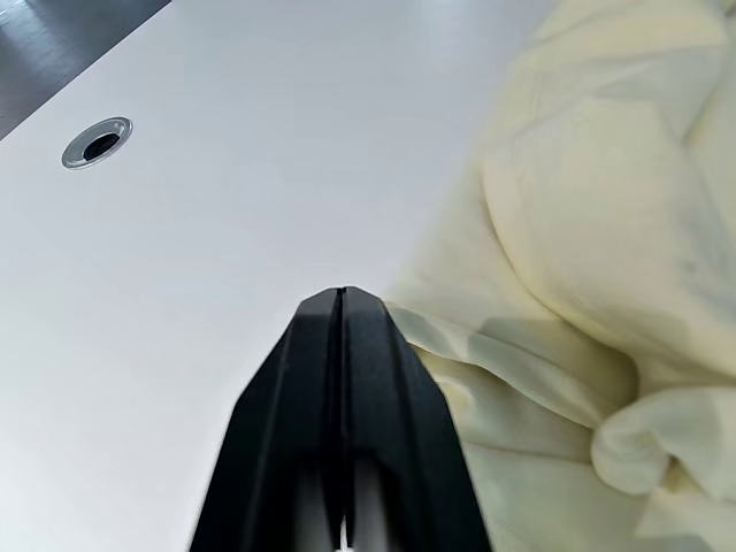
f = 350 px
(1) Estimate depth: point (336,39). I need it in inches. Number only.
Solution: 11.8
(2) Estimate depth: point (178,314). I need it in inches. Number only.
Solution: 7.0
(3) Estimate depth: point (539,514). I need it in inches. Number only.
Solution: 3.8
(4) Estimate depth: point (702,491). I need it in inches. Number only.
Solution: 3.5
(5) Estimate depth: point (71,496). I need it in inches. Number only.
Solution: 5.5
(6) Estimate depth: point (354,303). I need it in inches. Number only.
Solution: 3.2
